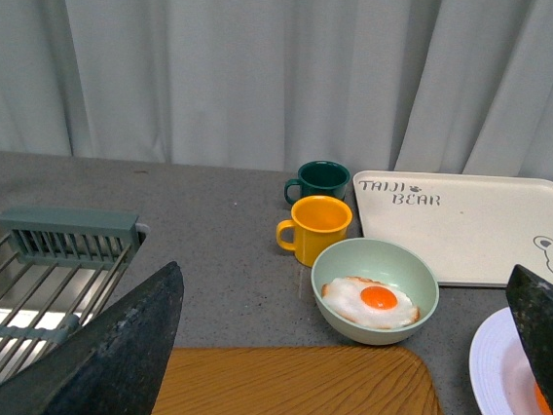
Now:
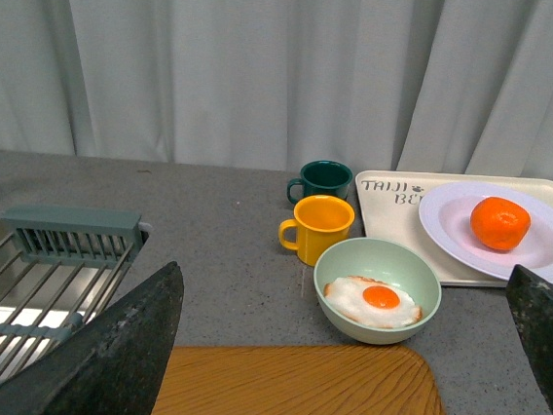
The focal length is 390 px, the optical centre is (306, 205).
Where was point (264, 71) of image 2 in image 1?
[261, 71]
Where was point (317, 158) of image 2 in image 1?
[315, 158]
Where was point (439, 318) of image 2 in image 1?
[437, 318]
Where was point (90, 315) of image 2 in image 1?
[86, 316]
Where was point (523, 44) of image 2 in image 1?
[520, 44]
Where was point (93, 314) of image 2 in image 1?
[90, 315]
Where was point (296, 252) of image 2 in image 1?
[294, 253]
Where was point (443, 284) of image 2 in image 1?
[441, 285]
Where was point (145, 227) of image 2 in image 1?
[142, 228]
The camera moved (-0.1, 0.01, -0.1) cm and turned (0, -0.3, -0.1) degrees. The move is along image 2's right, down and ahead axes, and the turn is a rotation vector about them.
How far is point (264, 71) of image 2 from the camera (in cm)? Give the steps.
Match in image 1: (261, 71)
Lens distortion: small
Corrected for the turn = (261, 71) rotated by (0, 0.3, 0.1) degrees = (263, 71)
Shift in x = 263 − 264 = -1 px, too small to triangulate
Depth ≈ 61.2 cm
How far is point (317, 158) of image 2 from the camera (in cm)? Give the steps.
Match in image 1: (315, 158)
Lens distortion: small
Corrected for the turn = (315, 158) rotated by (0, 0.3, 0.1) degrees = (317, 158)
Shift in x = 317 − 317 = 0 px, too small to triangulate
Depth ≈ 70.3 cm
